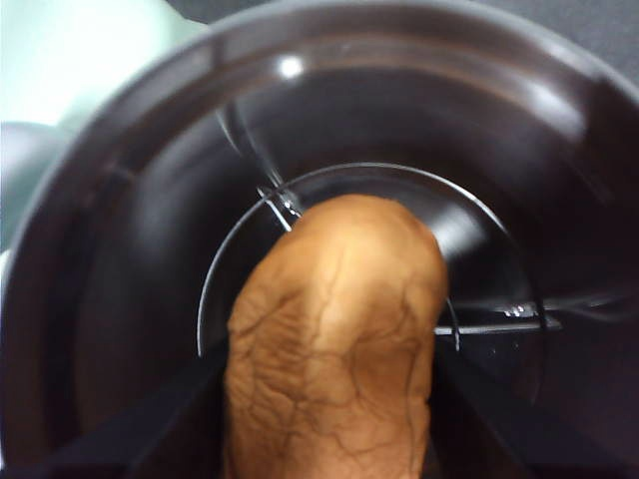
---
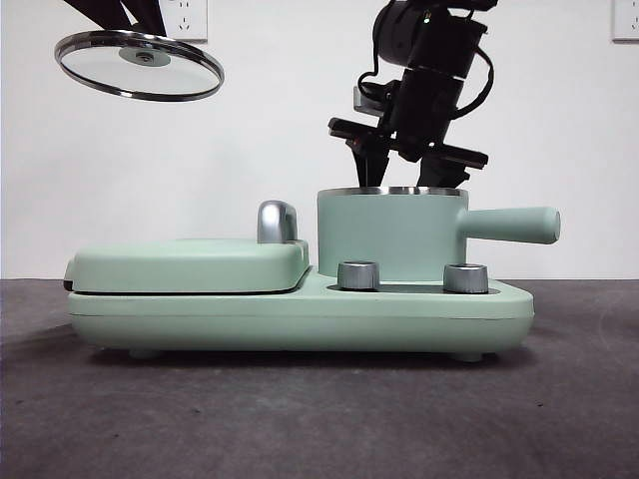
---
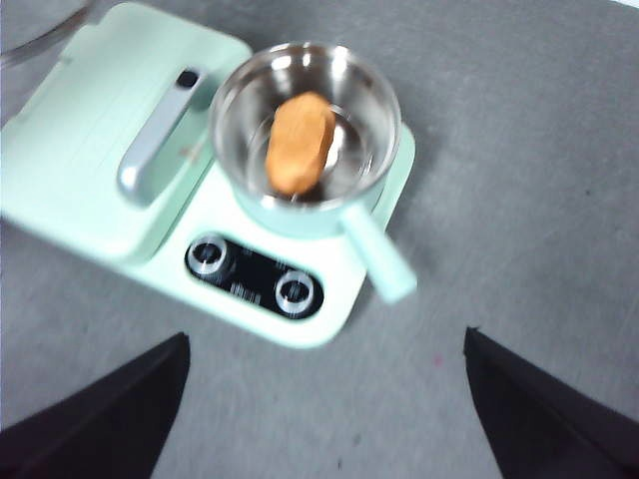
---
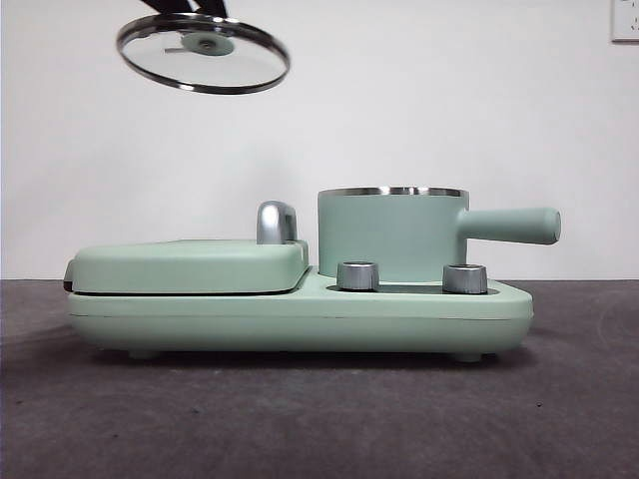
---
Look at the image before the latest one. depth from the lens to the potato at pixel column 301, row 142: 36.2 cm
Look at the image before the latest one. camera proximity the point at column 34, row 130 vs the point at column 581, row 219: the point at column 34, row 130
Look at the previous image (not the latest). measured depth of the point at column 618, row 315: 46.3 cm
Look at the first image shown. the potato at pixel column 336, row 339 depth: 9.0 cm
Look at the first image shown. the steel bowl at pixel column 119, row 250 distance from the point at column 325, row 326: 7.8 cm
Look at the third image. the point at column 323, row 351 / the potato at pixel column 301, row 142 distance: 20.7 cm
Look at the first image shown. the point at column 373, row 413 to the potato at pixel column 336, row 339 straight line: 1.6 cm
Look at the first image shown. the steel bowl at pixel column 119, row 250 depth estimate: 13.6 cm
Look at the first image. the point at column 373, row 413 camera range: 8.9 cm
